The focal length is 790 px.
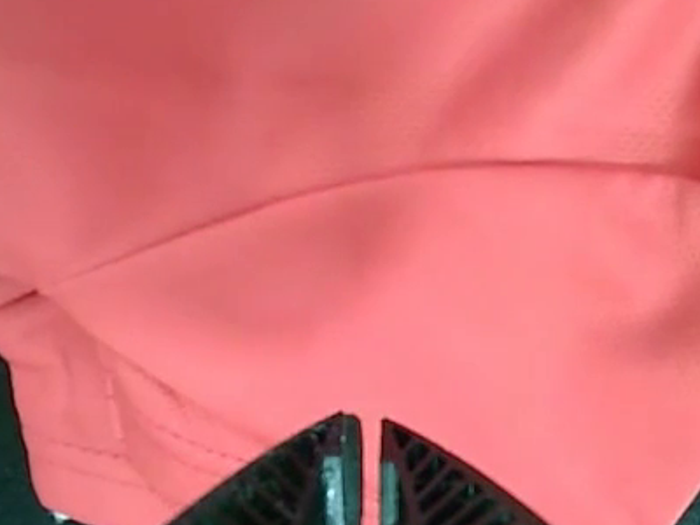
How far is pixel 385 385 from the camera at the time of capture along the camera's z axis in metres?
0.161

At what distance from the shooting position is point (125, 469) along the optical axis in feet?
0.553

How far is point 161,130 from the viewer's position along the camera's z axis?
153 millimetres

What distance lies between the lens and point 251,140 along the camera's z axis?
15.2 centimetres

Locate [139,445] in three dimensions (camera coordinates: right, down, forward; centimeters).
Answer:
(-4.4, 3.8, 16.6)

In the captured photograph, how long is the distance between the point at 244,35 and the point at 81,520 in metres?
0.109

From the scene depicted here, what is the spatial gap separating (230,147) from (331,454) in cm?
6.5

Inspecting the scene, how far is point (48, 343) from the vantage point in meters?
0.163

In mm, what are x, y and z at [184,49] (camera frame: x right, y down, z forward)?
(-30, -38, 149)

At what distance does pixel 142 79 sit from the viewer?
151 millimetres

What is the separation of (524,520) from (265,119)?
87 mm

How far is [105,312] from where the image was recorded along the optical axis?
15.9 cm

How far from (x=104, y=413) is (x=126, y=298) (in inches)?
1.04

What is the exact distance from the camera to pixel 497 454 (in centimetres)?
16.3

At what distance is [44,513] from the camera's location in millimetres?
177

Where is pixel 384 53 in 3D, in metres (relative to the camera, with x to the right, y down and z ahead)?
(0.006, -0.038, 0.146)

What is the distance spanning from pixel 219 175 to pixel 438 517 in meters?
0.081

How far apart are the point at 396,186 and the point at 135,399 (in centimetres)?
6.9
